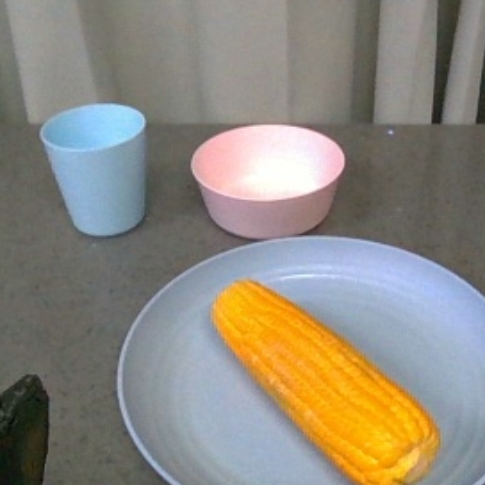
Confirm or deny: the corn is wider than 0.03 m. Yes.
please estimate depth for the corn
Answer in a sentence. The depth is 0.336 m.
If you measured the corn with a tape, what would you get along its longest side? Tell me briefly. 0.150 m.
